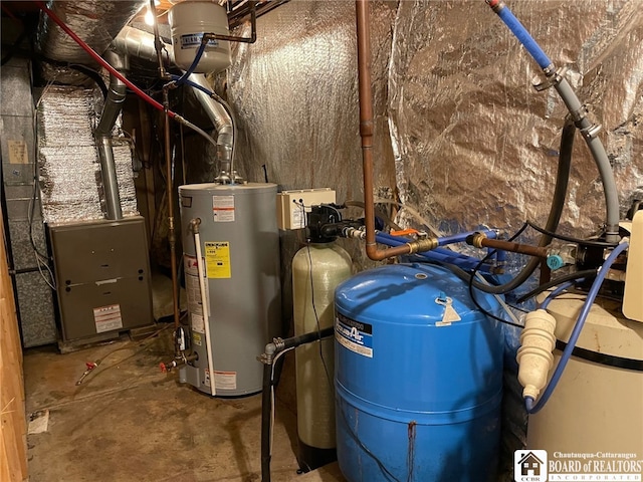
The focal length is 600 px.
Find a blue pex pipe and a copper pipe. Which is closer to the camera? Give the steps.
Blue pex pipe: at (575, 332), depth ~ 182.2 cm
Copper pipe: at (171, 204), depth ~ 385.0 cm
Depths: 182.2 < 385.0
Closer: blue pex pipe
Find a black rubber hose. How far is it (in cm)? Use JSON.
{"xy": [551, 219], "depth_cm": 216.9}
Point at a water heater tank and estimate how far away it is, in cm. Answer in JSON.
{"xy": [231, 281], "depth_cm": 348.0}
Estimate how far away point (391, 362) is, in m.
2.246
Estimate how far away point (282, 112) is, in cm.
373.1
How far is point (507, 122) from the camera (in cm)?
238.5
